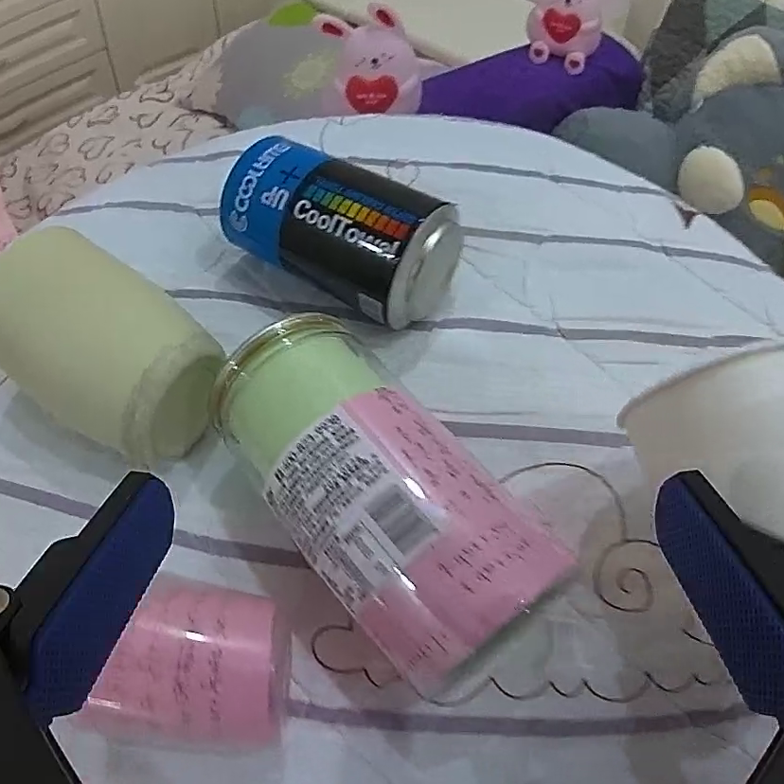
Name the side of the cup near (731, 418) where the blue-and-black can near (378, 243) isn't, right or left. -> Right.
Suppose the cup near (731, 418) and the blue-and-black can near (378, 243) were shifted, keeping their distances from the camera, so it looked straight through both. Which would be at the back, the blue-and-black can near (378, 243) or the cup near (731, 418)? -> The blue-and-black can.
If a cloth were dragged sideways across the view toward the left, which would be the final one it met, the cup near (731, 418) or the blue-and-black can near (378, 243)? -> The blue-and-black can.
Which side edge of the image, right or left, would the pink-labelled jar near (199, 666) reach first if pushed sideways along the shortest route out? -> Left.
